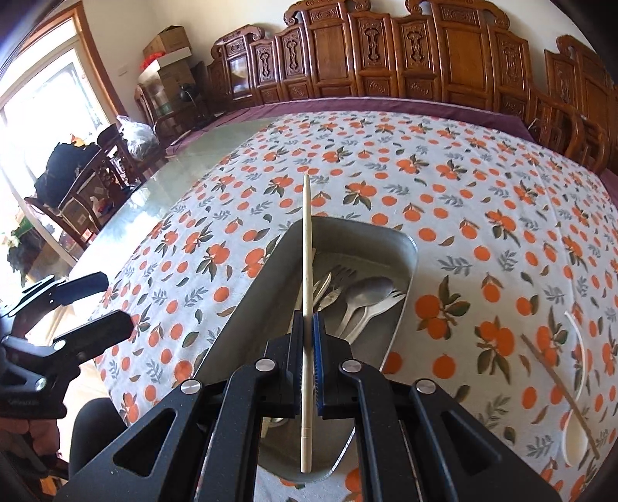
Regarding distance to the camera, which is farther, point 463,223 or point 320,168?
point 320,168

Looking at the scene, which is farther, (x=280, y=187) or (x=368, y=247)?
(x=280, y=187)

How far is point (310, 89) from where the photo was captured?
3.691 feet

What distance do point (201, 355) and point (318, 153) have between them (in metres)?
0.39

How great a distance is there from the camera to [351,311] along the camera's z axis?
196 millimetres

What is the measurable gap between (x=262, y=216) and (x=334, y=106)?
2.961ft

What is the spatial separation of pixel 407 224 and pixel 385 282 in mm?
94

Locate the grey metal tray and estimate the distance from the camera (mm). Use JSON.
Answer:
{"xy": [410, 247], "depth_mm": 189}

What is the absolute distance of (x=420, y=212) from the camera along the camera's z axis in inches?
10.71

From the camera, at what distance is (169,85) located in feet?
3.95

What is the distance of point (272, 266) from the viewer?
0.701 feet

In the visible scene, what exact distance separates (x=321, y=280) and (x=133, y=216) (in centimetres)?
57.5

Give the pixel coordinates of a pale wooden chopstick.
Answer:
(306, 270)

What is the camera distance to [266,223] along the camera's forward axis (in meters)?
0.33

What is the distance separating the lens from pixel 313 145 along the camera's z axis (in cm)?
45.3

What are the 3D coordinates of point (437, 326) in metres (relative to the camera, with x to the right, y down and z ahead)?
(0.117, 0.059, 0.186)

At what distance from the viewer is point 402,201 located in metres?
0.29

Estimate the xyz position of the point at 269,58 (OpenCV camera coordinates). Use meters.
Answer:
(-0.239, -1.279, 1.081)

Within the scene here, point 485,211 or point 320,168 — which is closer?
point 485,211
